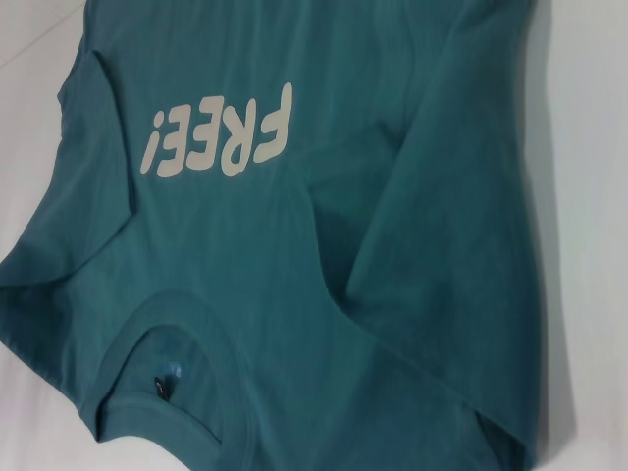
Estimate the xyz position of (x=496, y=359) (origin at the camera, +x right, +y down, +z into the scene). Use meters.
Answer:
(0.071, 0.049, 0.241)

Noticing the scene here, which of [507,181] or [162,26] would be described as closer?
[507,181]

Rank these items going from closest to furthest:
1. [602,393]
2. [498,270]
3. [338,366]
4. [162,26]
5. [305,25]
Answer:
1. [602,393]
2. [498,270]
3. [338,366]
4. [305,25]
5. [162,26]

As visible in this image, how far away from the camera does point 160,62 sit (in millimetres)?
492

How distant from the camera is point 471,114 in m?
0.266

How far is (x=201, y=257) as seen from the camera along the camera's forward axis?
0.405m

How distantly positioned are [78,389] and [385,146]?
34.3cm

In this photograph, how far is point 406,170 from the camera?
0.285 metres

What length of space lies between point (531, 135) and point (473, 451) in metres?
0.135

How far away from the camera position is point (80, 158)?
56.1cm

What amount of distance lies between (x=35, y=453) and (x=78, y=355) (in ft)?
0.356

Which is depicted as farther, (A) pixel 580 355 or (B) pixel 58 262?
(B) pixel 58 262

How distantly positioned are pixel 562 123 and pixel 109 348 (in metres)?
0.371

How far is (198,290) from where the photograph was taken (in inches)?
15.74

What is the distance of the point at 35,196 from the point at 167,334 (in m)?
0.310

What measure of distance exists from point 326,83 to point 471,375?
0.613ft

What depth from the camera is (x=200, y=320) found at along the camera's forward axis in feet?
1.290

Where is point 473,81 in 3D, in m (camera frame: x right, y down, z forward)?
(0.068, -0.070, 0.267)

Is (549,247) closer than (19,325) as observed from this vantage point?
Yes

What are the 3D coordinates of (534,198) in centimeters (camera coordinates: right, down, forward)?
(9.0, -1.7, 25.2)

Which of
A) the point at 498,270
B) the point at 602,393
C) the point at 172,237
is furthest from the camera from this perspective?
the point at 172,237

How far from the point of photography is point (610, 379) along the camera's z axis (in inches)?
8.72

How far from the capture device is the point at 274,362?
13.26 inches
